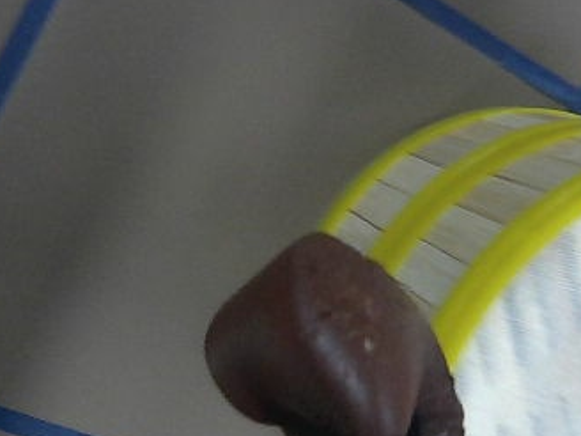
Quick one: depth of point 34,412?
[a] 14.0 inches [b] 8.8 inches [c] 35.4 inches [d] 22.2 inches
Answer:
a
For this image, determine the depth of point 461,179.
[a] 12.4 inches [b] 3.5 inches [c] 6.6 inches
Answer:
a
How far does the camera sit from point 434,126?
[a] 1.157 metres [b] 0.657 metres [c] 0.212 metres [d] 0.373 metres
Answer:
d
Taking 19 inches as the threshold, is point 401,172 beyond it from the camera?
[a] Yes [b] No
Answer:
b
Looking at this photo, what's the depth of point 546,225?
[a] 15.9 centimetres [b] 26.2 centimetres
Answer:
b
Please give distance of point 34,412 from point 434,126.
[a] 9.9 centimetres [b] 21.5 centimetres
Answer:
b
